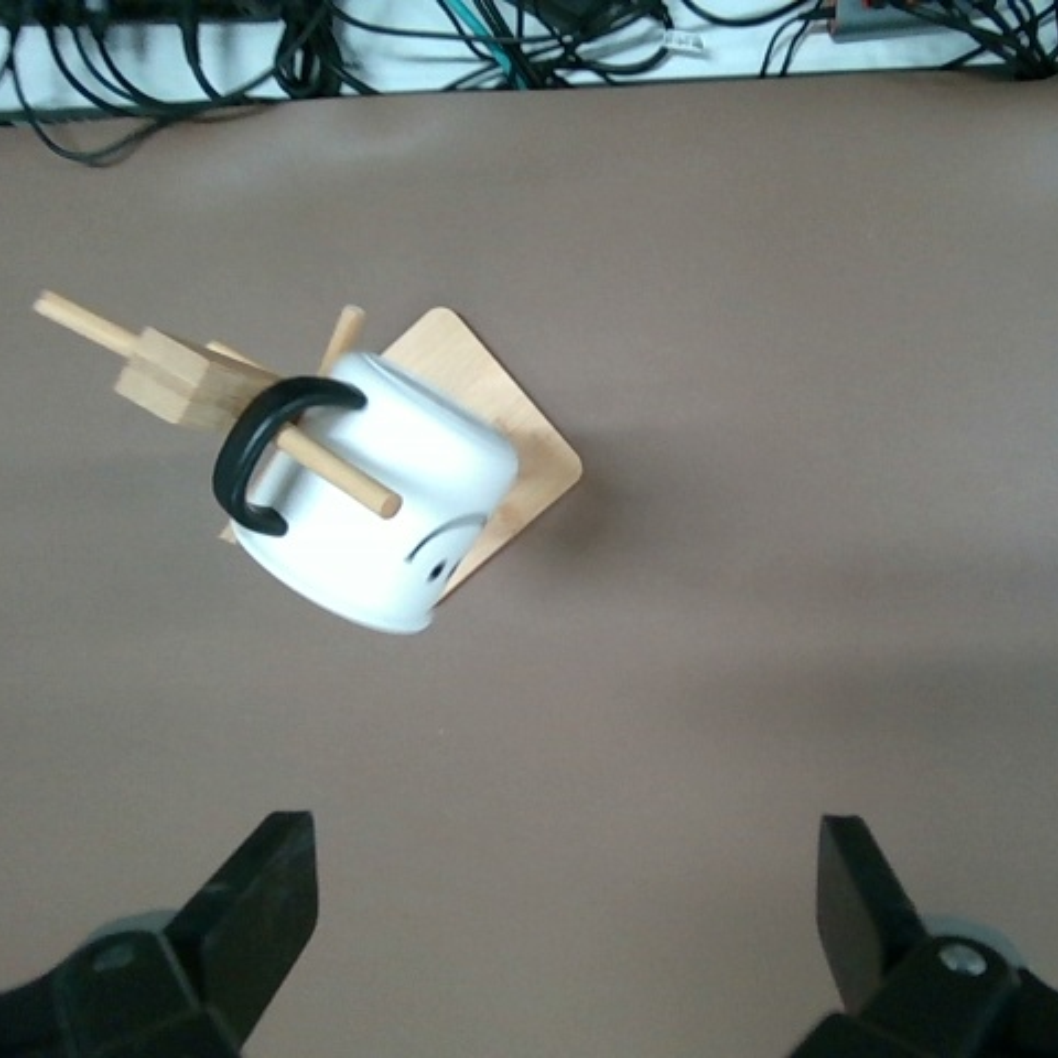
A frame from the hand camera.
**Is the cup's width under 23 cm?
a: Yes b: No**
a

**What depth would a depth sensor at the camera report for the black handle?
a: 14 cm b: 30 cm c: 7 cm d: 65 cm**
b

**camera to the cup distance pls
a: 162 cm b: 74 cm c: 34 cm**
c

